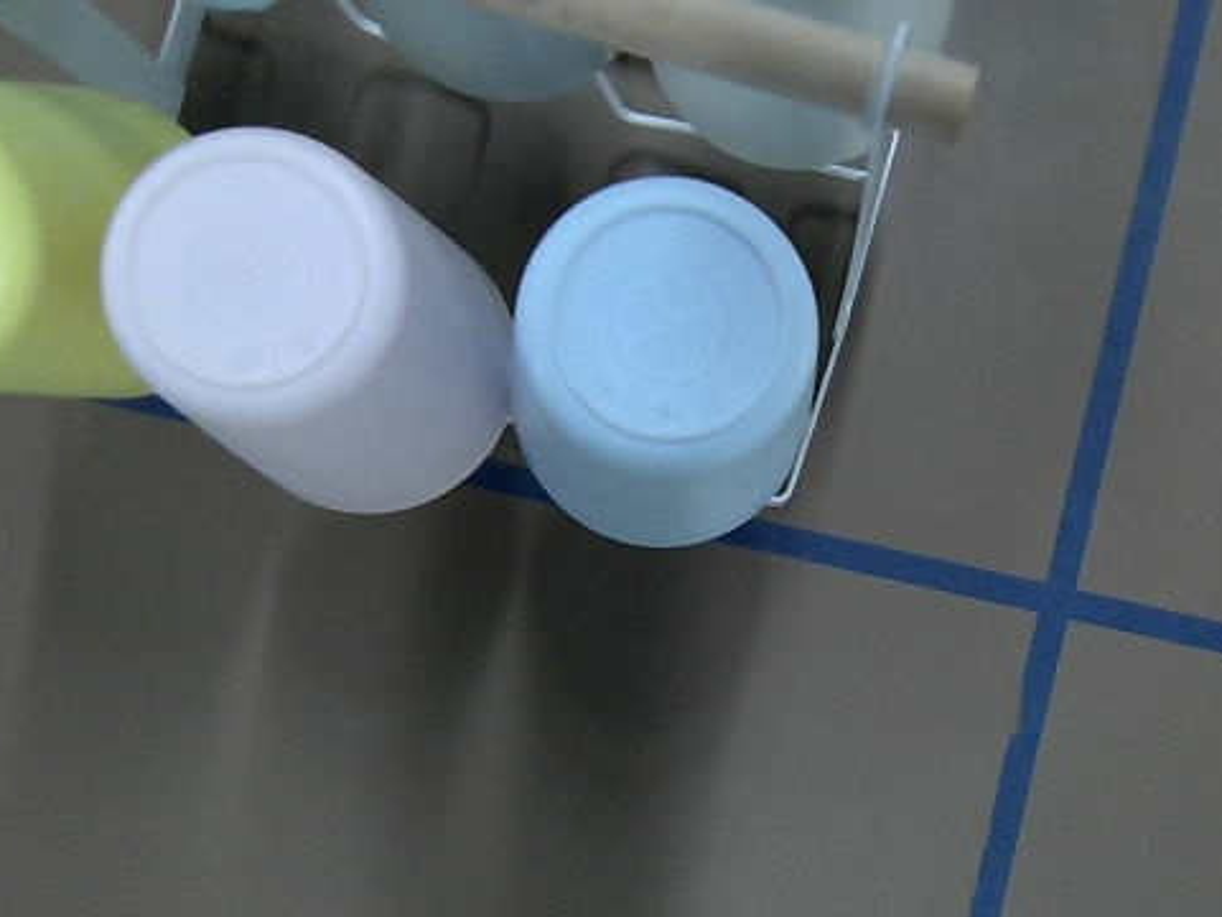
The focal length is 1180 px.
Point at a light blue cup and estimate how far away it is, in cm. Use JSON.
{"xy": [668, 312], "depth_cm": 22.1}
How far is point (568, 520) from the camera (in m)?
0.378
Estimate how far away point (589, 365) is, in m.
0.220
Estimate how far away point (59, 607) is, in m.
0.380
